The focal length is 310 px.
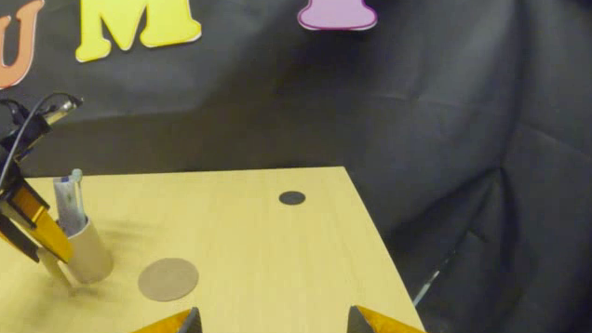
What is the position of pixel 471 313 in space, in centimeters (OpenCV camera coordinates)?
(53.8, 48.6, 68.2)

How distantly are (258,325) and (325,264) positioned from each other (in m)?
0.151

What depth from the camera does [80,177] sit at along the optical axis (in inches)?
14.56

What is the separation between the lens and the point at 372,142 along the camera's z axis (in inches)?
27.45

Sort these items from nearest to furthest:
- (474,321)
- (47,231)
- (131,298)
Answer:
(47,231) < (131,298) < (474,321)

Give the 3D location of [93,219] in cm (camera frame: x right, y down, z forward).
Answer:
(-42.8, 12.1, 52.2)

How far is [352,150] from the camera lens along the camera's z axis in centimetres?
71.6

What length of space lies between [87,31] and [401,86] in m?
0.791

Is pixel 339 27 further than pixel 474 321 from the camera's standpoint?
No

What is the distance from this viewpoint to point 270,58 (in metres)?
0.611

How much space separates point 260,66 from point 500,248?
769 mm

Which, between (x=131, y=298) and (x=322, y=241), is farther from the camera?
(x=322, y=241)

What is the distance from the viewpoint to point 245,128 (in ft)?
2.274

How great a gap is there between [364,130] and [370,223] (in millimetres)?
267

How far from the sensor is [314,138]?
0.706m

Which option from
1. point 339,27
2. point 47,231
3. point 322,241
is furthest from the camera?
point 339,27

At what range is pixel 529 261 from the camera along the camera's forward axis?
1.623 ft

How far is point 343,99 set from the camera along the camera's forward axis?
2.145ft

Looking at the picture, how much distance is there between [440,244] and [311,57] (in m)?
0.685

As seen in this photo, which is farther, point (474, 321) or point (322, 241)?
point (474, 321)

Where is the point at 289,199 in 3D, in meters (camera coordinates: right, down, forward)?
(-0.014, 0.077, 0.615)

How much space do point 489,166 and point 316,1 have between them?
0.580 metres

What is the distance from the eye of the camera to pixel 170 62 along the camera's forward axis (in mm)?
619
